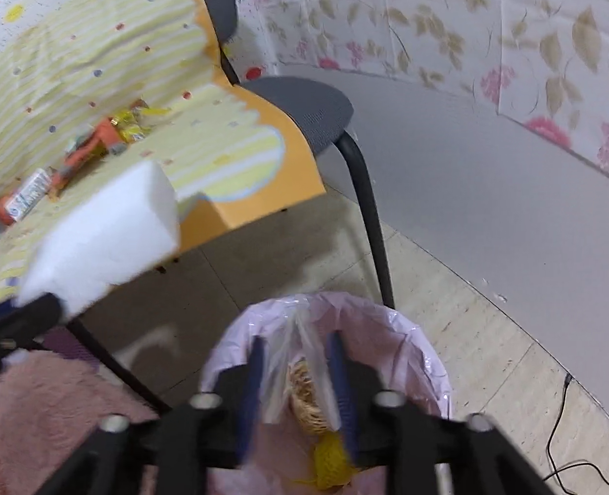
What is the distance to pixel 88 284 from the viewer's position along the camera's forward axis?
0.116 metres

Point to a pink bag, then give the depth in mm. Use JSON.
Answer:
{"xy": [423, 358], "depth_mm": 288}

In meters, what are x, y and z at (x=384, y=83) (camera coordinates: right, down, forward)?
(0.160, -0.329, 0.526)

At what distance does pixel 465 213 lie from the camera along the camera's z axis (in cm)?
54.2

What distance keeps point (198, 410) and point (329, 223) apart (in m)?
0.801

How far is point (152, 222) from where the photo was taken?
4.59 inches

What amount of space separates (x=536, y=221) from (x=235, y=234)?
30.88 inches

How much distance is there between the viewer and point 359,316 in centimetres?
35.0

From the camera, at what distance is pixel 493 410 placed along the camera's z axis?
43.7cm

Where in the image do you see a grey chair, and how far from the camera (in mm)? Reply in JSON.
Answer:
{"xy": [310, 108], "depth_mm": 284}

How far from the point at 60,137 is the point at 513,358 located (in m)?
1.014

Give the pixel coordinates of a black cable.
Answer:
(550,445)

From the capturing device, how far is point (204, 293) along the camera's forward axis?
2.528 ft

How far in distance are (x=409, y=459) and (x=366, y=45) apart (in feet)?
2.089

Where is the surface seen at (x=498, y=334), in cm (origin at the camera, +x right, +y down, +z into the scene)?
(42.4, 17.9, 53.7)

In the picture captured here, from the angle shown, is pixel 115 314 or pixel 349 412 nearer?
pixel 349 412

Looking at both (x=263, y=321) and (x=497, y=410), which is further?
(x=497, y=410)

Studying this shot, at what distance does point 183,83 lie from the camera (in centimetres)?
48.7

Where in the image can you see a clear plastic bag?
(295, 358)

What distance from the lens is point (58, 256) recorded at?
4.31 inches

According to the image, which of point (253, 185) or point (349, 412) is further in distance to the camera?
point (253, 185)
